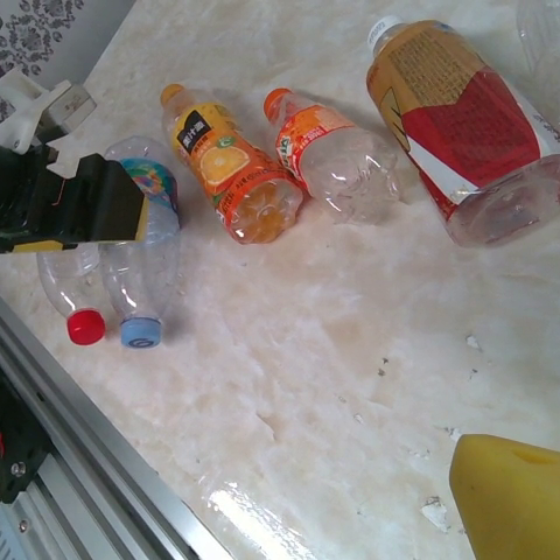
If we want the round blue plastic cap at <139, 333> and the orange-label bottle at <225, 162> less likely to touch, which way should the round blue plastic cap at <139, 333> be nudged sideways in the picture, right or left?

Left.

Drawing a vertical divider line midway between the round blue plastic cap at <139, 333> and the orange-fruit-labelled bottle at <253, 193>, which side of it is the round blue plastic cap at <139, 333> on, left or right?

Left.

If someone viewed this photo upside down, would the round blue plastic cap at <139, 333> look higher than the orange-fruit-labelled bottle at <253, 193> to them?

Yes.

